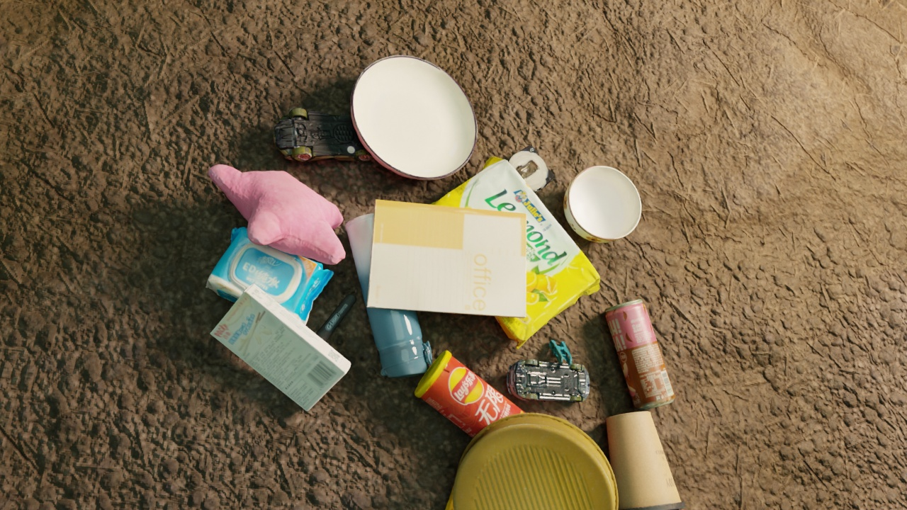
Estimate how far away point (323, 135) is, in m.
0.89
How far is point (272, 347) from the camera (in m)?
0.79
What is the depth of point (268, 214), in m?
0.79
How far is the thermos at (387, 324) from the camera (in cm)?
86.0
